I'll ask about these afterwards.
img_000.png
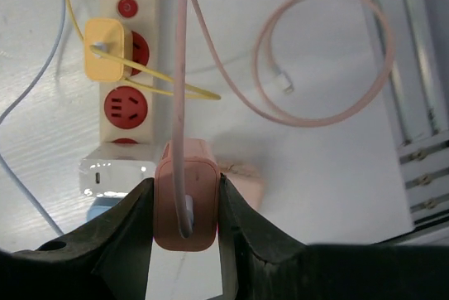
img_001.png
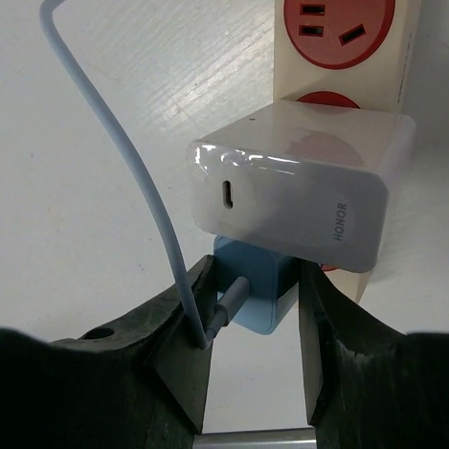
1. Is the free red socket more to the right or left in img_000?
Left
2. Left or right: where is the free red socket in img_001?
Right
